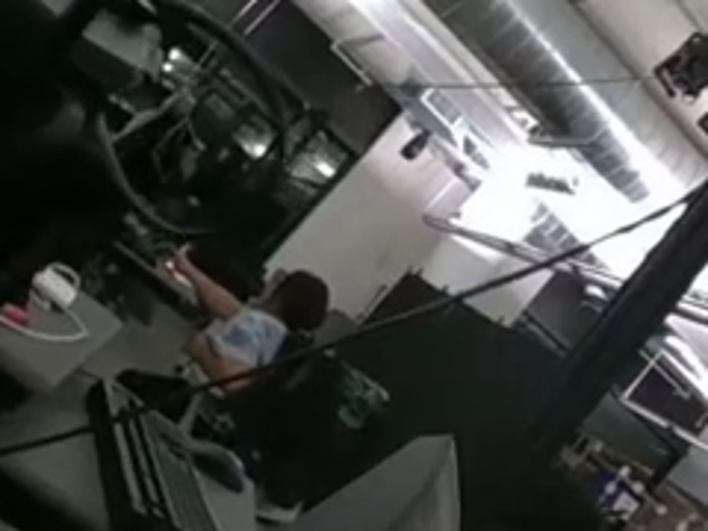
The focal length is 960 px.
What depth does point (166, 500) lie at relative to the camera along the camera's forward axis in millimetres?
1193

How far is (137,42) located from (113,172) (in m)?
0.06

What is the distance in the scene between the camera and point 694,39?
13.379 ft

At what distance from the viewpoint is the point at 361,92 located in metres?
5.59

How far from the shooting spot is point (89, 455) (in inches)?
48.72

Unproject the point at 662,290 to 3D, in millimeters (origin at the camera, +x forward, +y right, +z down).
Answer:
(716, 239, 19)

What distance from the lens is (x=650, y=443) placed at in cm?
529.1

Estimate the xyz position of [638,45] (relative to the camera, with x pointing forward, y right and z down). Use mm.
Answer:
(4765, 1455, -1136)

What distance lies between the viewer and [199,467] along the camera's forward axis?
148.2cm

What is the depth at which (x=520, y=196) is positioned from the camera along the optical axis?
18.398 ft

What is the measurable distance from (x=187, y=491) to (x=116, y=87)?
1.02 meters

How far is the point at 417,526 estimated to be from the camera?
0.286ft

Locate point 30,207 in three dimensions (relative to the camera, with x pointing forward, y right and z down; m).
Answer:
(0.373, -0.111, -0.020)

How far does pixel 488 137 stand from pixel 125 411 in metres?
4.41

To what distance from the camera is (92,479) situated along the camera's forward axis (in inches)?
46.70
